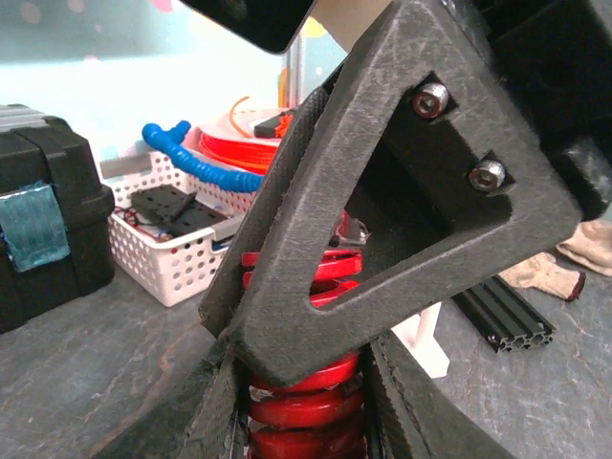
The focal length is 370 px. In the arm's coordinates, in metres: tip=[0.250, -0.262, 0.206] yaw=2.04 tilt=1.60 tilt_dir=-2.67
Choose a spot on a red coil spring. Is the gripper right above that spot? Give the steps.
Red coil spring: pixel (311, 420)
Spot straight below the gripper: (314, 364)
Gap right in the image ≈ -0.001 m
Gap up in the image ≈ -0.017 m
Image right, in the arm's axes = (cos(yaw), sin(yaw)) = (cos(2.04), sin(2.04)) = (-0.452, 0.892)
Image up, in the arm's axes = (-sin(yaw), cos(yaw)) = (-0.892, -0.452)
Move = gap right × image right + gap up × image up = -0.001 × (-0.452, 0.892) + (-0.017) × (-0.892, -0.452) = (0.016, 0.007) m
Target = tip + move = (0.250, -0.262) + (0.016, 0.007) = (0.266, -0.255) m
Length of the move = √(0.016² + 0.007²) = 0.017 m
Lined up (within 0.02 m)? 0.017 < 0.02, so yes
